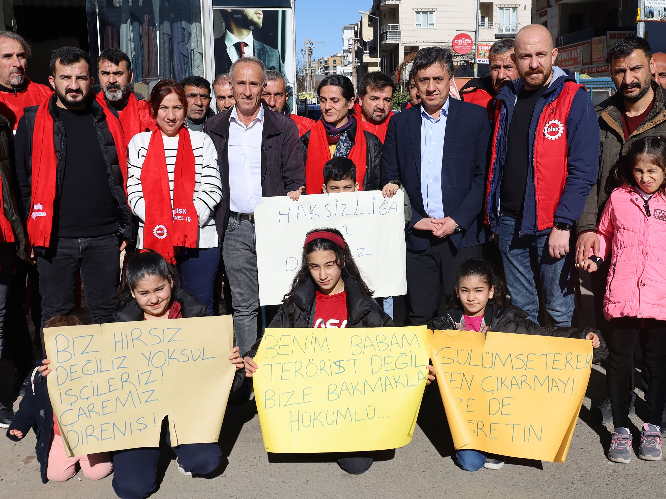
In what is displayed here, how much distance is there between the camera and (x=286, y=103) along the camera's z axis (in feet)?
20.3

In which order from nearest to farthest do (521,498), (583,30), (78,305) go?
(521,498), (78,305), (583,30)

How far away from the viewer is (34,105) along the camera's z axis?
4205 mm

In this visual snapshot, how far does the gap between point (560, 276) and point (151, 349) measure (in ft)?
7.74

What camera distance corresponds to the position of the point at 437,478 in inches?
124

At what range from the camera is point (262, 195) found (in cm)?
402

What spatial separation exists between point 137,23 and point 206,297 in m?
6.96

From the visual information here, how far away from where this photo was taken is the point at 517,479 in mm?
3120

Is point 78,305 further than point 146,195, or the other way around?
point 78,305

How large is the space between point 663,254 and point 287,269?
2.16 metres

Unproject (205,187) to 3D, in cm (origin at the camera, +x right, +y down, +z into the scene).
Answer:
(-79, -39, 383)

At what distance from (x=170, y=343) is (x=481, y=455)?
172 cm

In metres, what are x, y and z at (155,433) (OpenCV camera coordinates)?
(-0.89, 0.92, 3.11)

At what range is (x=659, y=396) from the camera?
333 centimetres

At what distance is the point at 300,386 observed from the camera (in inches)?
125

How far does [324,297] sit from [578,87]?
1927 mm

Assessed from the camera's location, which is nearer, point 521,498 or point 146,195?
point 521,498

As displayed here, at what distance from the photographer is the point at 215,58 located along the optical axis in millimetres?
9582

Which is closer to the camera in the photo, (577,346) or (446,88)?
(577,346)

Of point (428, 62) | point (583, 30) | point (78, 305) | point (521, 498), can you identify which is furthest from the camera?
point (583, 30)

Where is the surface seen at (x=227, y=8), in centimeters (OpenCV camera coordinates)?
(-160, -368, 939)

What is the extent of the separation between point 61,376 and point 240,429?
113cm

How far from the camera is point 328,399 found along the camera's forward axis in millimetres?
3180
